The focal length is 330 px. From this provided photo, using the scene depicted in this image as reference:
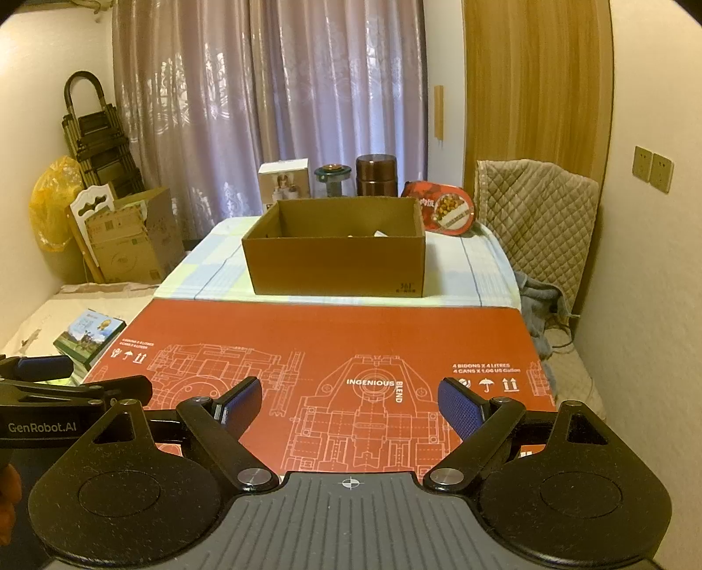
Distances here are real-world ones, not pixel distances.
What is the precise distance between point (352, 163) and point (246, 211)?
2.304ft

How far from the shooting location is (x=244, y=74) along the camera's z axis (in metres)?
1.34

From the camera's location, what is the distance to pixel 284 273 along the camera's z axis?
60.5 cm

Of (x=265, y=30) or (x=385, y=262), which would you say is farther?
(x=265, y=30)

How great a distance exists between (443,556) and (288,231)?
788 millimetres

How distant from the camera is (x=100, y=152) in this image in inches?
54.75

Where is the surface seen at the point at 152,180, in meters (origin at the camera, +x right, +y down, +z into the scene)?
(-1.301, -0.804, 1.747)

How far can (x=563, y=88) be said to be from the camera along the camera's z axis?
63.3 centimetres

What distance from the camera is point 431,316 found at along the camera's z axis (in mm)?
563

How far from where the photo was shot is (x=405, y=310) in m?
0.58

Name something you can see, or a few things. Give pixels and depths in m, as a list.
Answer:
- quilted chair (540, 211): 0.807 m
- green milk carton (90, 338): 0.773 m
- white carton (283, 173): 0.782 m
- folded ladder (99, 140): 1.365 m
- red printed cardboard sheet (334, 347): 0.516 m
- red snack tin (450, 208): 0.782 m

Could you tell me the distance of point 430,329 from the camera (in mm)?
536

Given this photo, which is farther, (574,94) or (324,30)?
(324,30)

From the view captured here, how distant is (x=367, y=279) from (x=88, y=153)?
1.88 meters

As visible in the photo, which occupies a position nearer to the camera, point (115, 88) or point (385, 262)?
point (385, 262)

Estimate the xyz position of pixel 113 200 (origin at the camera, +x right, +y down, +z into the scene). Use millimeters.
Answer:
(-1271, -551, 1355)

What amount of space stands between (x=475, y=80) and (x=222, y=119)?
1396 millimetres

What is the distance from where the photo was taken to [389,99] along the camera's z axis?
4.606ft
